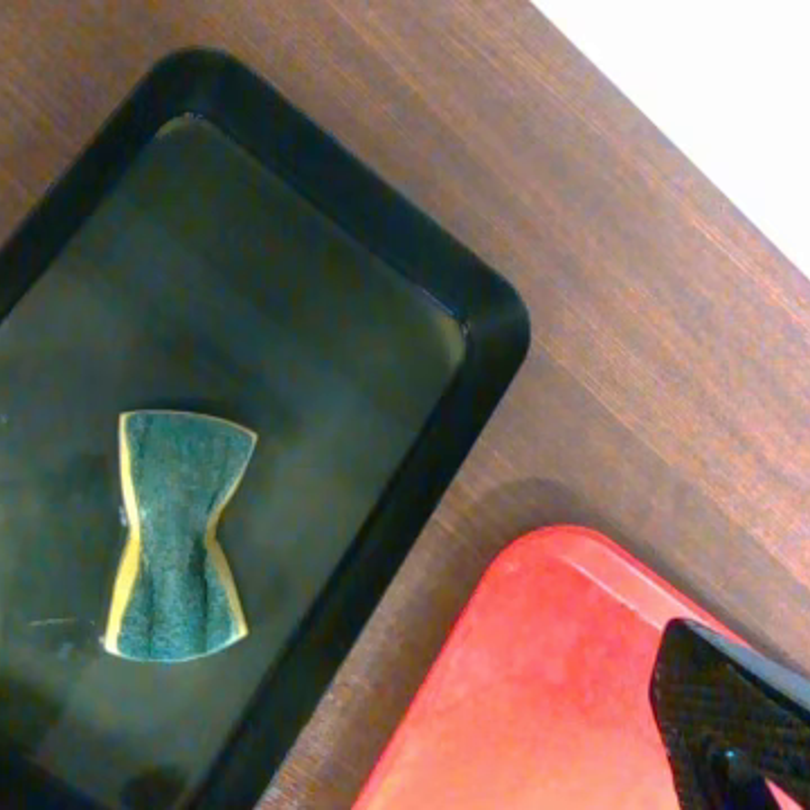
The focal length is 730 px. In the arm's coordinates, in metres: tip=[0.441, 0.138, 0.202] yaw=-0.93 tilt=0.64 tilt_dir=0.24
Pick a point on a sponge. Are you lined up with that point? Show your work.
Sponge: pixel (174, 617)
Spot straight below the gripper: (158, 556)
Offset right in the image ≈ 0.006 m
Offset up in the image ≈ -0.022 m
Image right, in the arm's axes = (cos(yaw), sin(yaw)) = (cos(-0.93), sin(-0.93)) = (0.598, -0.802)
Image up, in the arm's axes = (-sin(yaw), cos(yaw)) = (0.802, 0.598)
Move = offset right × image right + offset up × image up = 0.006 × (0.598, -0.802) + (-0.022) × (0.802, 0.598) = (-0.014, -0.018) m
Target = tip + move = (0.441, 0.138) + (-0.014, -0.018) = (0.427, 0.120) m
Distance to move = √((-0.014)² + (-0.018)²) = 0.023 m
Lined up (within 0.02 m)? 0.023 ≥ 0.02, so no
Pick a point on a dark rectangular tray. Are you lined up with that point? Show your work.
Dark rectangular tray: pixel (223, 282)
Spot straight below the gripper: (158, 556)
Offset right in the image ≈ 0.027 m
Offset up in the image ≈ 0.115 m
Image right, in the arm's axes = (cos(yaw), sin(yaw)) = (cos(-0.93), sin(-0.93)) = (0.598, -0.802)
Image up, in the arm's axes = (-sin(yaw), cos(yaw)) = (0.802, 0.598)
Move = offset right × image right + offset up × image up = 0.027 × (0.598, -0.802) + 0.115 × (0.802, 0.598) = (0.108, 0.047) m
Target = tip + move = (0.441, 0.138) + (0.108, 0.047) = (0.549, 0.185) m
Distance to move = √(0.108² + 0.047²) = 0.118 m
Lined up (within 0.02 m)? 0.118 ≥ 0.02, so no
